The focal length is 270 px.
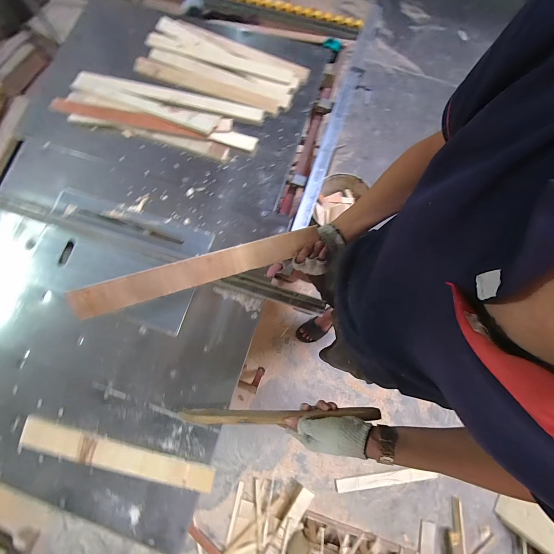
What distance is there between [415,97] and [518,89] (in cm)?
166.9

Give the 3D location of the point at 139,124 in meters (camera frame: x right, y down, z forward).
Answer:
(-0.404, -0.448, 0.785)

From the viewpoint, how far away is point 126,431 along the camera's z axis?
643 millimetres

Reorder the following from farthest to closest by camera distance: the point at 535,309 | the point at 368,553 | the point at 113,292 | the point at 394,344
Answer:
1. the point at 368,553
2. the point at 113,292
3. the point at 394,344
4. the point at 535,309

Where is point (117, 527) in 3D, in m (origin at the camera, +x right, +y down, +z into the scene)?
(-0.367, 0.574, 0.611)

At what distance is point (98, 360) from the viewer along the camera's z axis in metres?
0.68

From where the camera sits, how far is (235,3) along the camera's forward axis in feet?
2.91

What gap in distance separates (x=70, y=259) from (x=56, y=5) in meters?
1.81

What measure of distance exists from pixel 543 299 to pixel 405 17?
6.789 feet

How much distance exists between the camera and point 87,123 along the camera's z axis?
0.79 meters

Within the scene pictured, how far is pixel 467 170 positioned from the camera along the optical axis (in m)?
0.21

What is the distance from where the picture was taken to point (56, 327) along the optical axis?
70.0cm

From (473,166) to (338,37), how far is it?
3.140ft

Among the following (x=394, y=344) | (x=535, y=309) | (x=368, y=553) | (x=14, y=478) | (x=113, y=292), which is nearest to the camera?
(x=535, y=309)

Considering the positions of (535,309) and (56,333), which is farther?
(56,333)

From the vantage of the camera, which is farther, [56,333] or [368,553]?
[368,553]

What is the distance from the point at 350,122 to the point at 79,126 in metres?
1.28

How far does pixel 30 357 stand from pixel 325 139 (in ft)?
3.24

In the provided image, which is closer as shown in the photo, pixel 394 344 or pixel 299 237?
pixel 394 344

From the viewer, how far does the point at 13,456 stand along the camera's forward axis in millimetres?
625

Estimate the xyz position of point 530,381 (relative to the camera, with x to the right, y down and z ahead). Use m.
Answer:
(0.155, 0.064, 0.163)

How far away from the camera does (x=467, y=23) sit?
1.41 meters

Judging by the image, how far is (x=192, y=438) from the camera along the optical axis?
64.5cm
